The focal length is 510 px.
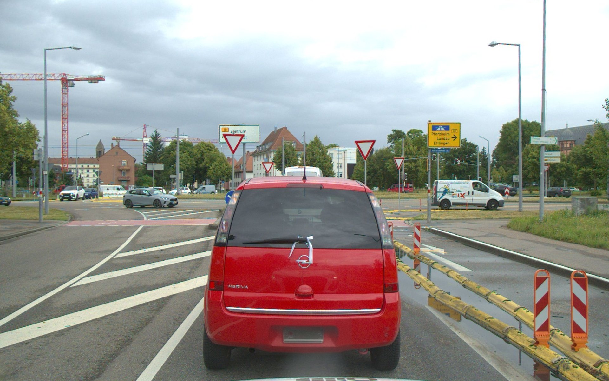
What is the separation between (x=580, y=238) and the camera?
13.6 m

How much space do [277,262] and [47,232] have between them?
60.3 ft

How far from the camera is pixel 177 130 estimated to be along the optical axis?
68.0 meters

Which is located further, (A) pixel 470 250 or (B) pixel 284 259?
(A) pixel 470 250

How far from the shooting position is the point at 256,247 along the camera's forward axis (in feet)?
12.9

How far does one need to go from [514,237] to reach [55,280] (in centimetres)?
1208

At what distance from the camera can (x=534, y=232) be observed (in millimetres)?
16406

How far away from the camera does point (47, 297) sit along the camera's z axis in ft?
24.5

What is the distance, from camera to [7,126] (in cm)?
3254

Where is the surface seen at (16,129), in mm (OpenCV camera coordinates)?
(-19053, -3618, 33269)

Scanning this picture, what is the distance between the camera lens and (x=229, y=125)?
23047 millimetres

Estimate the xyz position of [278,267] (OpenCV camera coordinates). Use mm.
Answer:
(-239, 577, 3872)

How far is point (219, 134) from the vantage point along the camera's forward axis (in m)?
22.6

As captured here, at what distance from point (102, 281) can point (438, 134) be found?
1794 centimetres

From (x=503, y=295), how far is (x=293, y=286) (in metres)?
4.46

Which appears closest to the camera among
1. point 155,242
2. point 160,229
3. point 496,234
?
point 155,242

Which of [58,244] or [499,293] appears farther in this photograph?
[58,244]

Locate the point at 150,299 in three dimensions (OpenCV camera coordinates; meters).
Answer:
(-2.20, 1.48, 7.09)

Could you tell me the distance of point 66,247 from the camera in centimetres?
1419

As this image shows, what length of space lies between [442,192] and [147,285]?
2914cm

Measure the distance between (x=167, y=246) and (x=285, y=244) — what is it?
1031 centimetres

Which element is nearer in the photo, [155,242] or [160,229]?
[155,242]

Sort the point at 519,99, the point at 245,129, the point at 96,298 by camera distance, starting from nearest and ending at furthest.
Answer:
the point at 96,298 → the point at 245,129 → the point at 519,99
